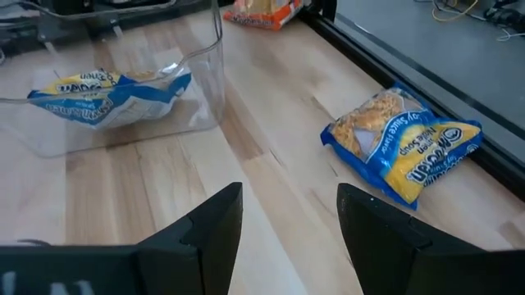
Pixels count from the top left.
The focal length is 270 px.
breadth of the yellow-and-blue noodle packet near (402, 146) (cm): 10.9
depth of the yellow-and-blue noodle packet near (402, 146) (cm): 26.4
